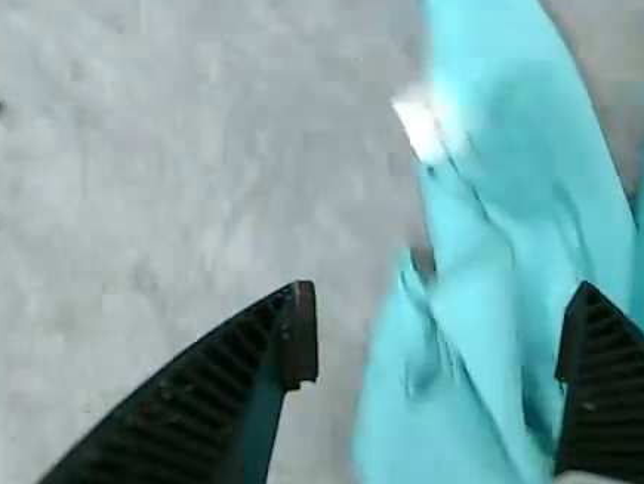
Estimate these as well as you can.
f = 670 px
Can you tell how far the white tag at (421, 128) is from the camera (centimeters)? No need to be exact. 20 centimeters.
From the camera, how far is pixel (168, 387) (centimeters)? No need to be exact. 10 centimeters.
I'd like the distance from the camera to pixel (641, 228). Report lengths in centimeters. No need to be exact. 21 centimeters.
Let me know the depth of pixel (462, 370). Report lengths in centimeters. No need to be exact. 22 centimeters.
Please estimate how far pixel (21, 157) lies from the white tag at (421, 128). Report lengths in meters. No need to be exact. 0.12 meters.
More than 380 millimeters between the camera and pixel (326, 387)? No.
